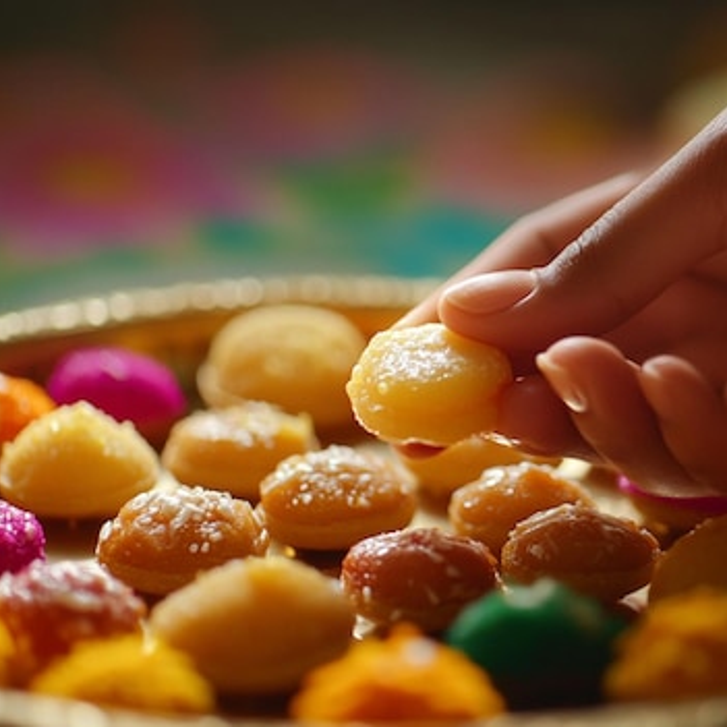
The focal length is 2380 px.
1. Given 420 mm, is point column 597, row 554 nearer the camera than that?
No.
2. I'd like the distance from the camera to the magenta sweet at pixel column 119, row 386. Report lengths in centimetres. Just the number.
66.1
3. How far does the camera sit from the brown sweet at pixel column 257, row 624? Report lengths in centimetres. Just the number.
49.4
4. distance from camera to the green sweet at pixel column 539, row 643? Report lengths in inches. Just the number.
18.9
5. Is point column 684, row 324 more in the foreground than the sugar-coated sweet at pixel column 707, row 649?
No.
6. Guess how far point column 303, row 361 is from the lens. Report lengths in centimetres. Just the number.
67.6
